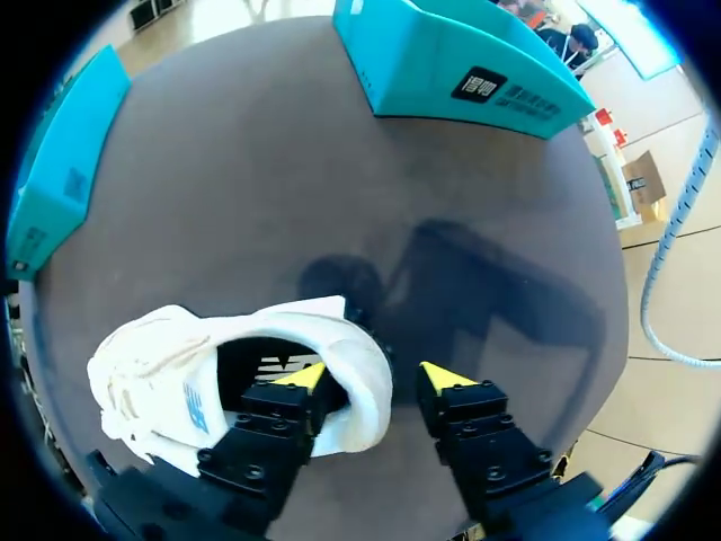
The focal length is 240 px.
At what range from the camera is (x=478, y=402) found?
7.6cm

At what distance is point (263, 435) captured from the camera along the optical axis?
61mm

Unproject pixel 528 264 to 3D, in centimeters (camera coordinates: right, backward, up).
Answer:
(19.4, -25.7, 1.6)

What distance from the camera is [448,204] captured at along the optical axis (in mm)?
232

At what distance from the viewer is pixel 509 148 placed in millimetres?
273

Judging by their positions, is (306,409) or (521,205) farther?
(521,205)

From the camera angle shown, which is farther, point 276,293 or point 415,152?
point 415,152

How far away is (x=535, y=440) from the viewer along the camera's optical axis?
9.70 inches

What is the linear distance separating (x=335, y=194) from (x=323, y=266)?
66 mm

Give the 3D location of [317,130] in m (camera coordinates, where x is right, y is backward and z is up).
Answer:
(-0.060, -0.203, 0.150)

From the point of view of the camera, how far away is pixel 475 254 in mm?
235

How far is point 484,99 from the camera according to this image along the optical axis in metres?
0.205

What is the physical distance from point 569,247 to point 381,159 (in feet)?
1.073

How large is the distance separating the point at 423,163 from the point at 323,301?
0.172m

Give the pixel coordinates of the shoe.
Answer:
(170,373)

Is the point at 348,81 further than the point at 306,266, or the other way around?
the point at 348,81

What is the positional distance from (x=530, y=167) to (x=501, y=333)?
0.256m

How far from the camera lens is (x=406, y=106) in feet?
0.691
